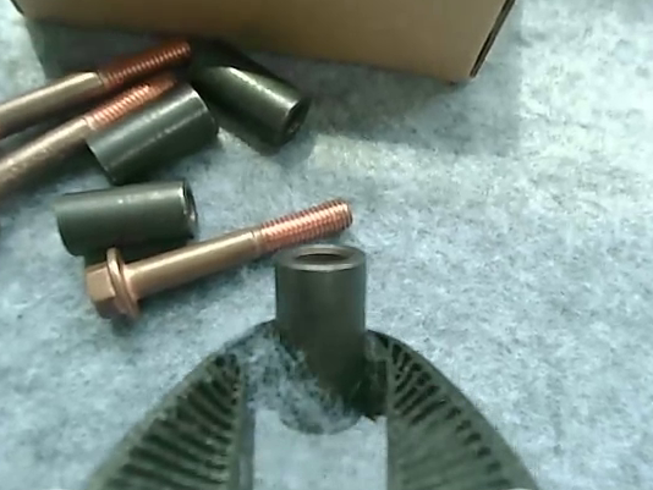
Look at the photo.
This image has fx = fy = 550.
Taking depth into account, the black sleeve seen at (320, 296) and the surface at (113, 109) are 106mm apart.
Taking depth into account, the surface at (351, 325) and the surface at (106, 339) are 86mm apart.
Taking depth into account, the surface at (627, 455) and the surface at (82, 379) are 153mm apart.
Taking depth into account, the surface at (585, 93) and the surface at (142, 15) are 148mm apart.
In this image, the depth of the black sleeve seen at (320, 296) is roughly 98mm.
